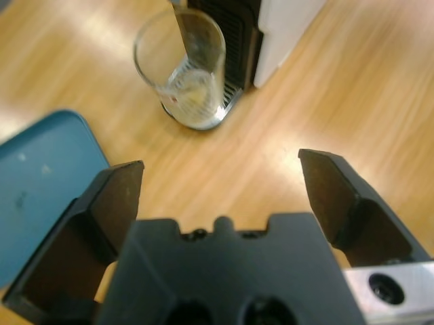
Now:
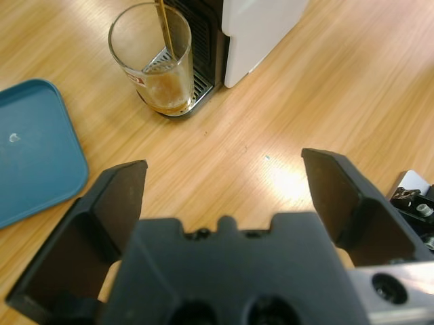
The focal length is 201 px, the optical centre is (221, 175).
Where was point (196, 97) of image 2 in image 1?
[225, 105]
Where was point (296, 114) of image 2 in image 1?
[337, 105]
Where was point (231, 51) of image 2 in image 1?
[264, 48]
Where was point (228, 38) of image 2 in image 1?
[262, 35]
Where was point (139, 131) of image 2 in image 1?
[169, 147]
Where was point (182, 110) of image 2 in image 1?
[211, 120]
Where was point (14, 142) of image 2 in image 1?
[49, 175]
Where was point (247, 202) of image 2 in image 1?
[294, 211]
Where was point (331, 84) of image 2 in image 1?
[374, 65]
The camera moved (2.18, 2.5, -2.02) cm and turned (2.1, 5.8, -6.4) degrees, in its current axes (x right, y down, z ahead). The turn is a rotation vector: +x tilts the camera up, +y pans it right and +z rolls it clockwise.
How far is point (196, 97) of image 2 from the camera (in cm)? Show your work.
Same point in image 1: (225, 105)
Lens distortion: small
Corrected for the turn = (225, 105) rotated by (-2.1, -5.8, 6.4) degrees = (212, 113)
Shift in x = 212 - 196 = 16 px
Pixels from centre = 212 - 221 = -9 px
Depth = (focal length * move right - pixels from centre * move ahead) / shift = (201 * 2.18 - (-9) * (-2.02)) / 16 = (438.18 - 18.18) / 16 = 420 / 16 = 26.2 cm
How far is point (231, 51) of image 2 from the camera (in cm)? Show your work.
Same point in image 1: (264, 48)
Lens distortion: small
Corrected for the turn = (264, 48) rotated by (-2.1, -5.8, 6.4) degrees = (255, 65)
Shift in x = 255 - 231 = 24 px
Pixels from centre = 255 - 221 = 34 px
Depth = (focal length * move right - pixels from centre * move ahead) / shift = (201 * 2.18 - 34 * (-2.02)) / 24 = (438.18 - (-68.68)) / 24 = 506.86 / 24 = 21.1 cm
